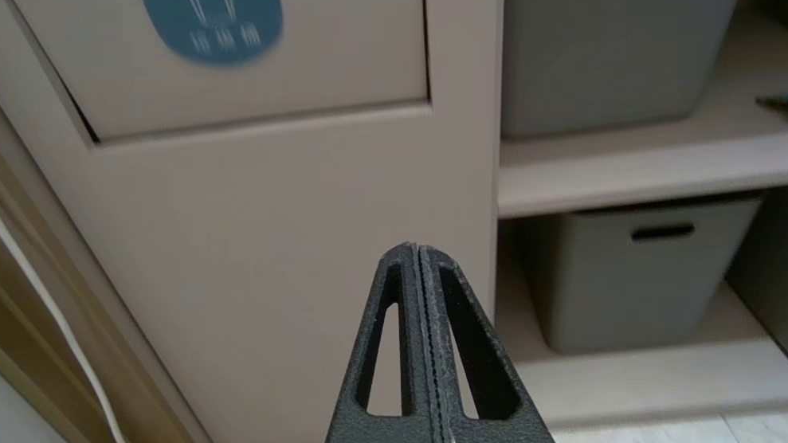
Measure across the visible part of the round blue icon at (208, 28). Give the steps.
True span ≈ 9.3 cm
Edges: (155, 28), (281, 28)
Apparent span = 281 − 155 = 126 px
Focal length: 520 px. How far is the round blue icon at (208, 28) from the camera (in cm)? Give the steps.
Distance = focal length × true span ÷ apparent span = 520 × 9.3 ÷ 126 = 38.4 cm
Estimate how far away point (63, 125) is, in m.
0.422
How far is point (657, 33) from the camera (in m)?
0.505
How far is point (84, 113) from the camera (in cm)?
42.8
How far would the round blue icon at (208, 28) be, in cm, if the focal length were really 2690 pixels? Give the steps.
Distance = focal length × true span ÷ apparent span = 2690 × 9.3 ÷ 126 = 198.5 cm
